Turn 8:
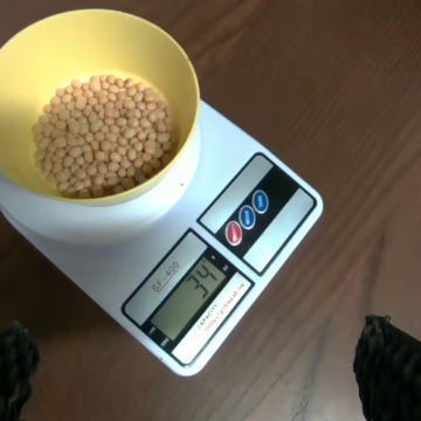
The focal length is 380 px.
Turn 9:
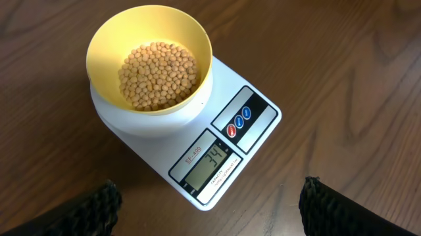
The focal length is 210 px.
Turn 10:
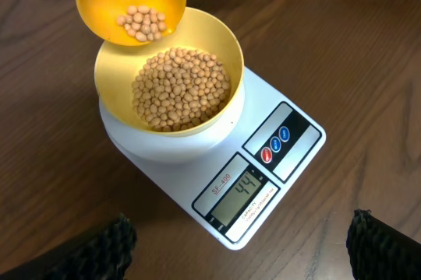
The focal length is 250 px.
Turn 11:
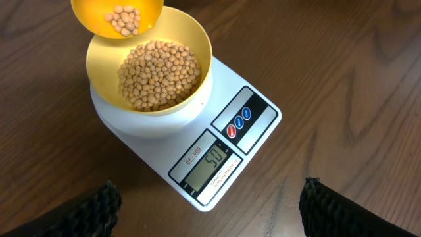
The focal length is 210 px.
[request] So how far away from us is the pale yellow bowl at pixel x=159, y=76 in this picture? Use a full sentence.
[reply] The pale yellow bowl at pixel x=159, y=76 has a depth from the camera of 23.2cm.
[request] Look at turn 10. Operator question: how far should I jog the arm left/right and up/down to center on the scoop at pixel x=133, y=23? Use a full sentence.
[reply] The gripper is lined up with the scoop at pixel x=133, y=23 once it moves 8.2cm left and 6.9cm up.
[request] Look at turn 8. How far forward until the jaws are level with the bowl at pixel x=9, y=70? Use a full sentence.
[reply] The remaining forward travel before the fingers are even with the bowl at pixel x=9, y=70 is 15.9cm.
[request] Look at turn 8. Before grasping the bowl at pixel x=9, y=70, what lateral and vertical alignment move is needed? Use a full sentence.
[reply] The planar move that aligns the end effector with the bowl at pixel x=9, y=70 is 10.9cm left and 4.9cm up.
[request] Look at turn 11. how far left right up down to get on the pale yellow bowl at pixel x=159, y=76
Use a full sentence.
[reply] The alignment correction needed for the pale yellow bowl at pixel x=159, y=76 in the gripper's frame is 5.6cm left and 1.2cm up.
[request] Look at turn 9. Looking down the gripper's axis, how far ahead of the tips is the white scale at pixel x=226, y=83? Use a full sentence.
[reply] The forward offset of the white scale at pixel x=226, y=83 from the gripper's fingertips along the gripper's pointing direction is 18.7cm.
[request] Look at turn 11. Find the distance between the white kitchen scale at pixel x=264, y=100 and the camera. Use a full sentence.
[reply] In camera coordinates, the white kitchen scale at pixel x=264, y=100 has a depth of 26.5cm.
